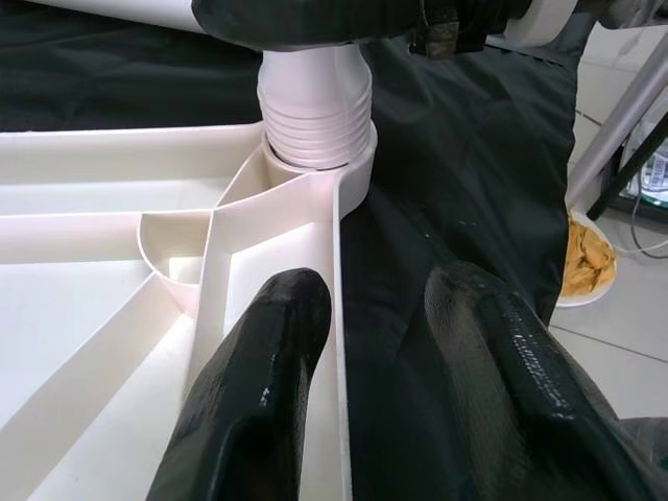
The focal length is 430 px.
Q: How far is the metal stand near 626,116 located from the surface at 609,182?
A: About 0.284 meters, straight-line.
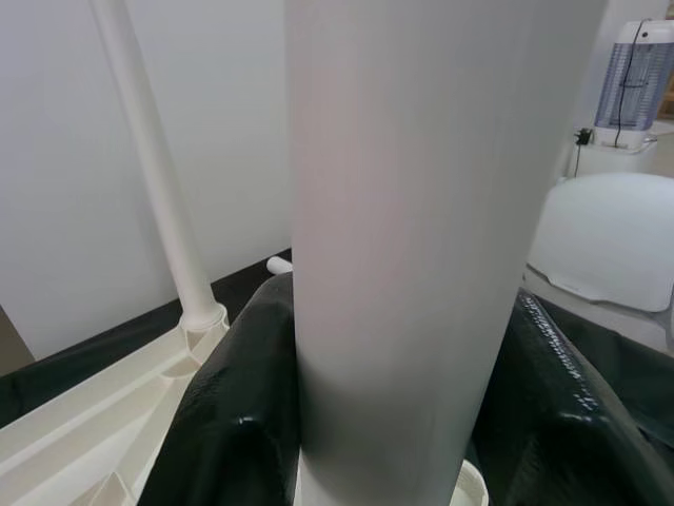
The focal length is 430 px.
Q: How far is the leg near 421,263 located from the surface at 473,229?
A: About 0.007 meters, straight-line.
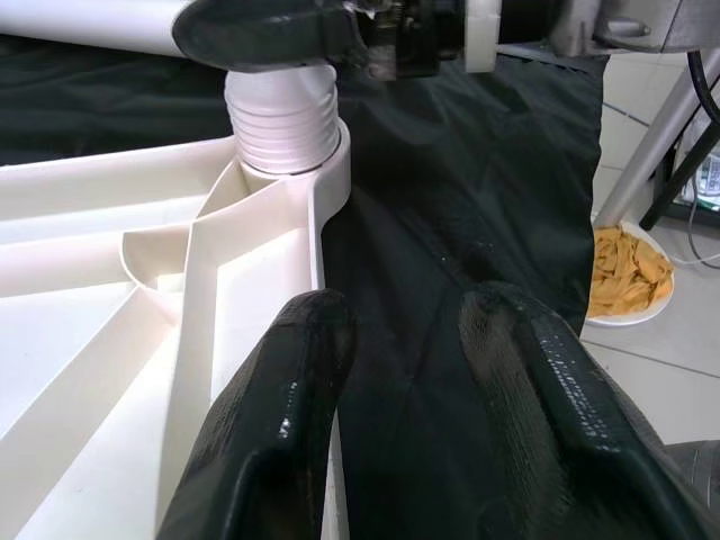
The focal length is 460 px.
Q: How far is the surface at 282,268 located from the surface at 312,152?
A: About 0.054 meters, straight-line.
